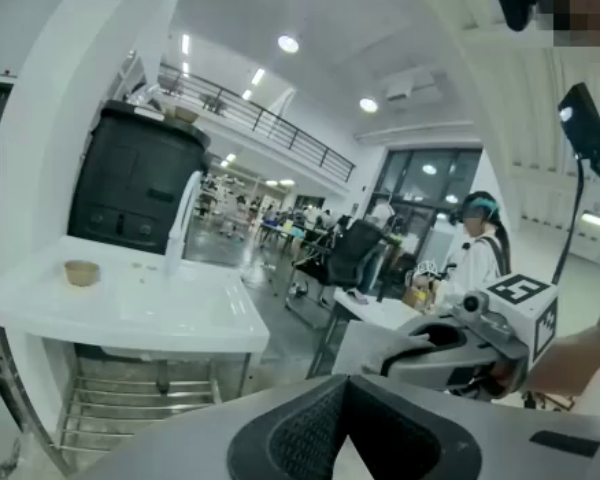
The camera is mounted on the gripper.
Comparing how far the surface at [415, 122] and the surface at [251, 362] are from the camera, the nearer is the surface at [251, 362].
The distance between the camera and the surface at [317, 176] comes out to 687 cm.
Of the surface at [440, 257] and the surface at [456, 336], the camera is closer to the surface at [456, 336].
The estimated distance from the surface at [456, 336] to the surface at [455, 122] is 561 cm.
